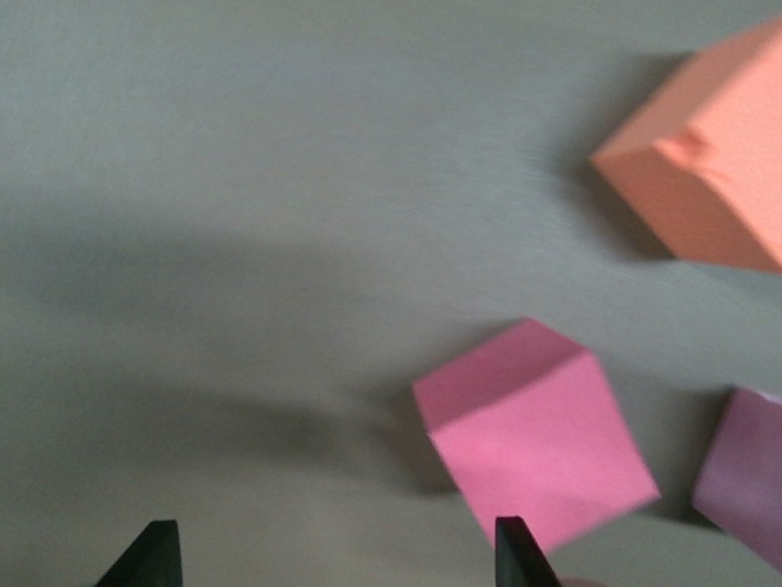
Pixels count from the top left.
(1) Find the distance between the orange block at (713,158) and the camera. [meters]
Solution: 0.161m
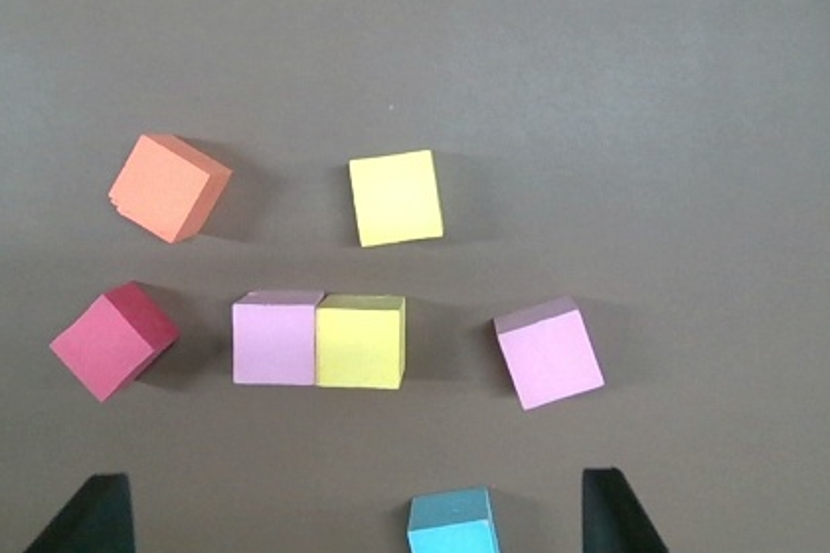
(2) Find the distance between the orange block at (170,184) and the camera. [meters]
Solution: 0.556m
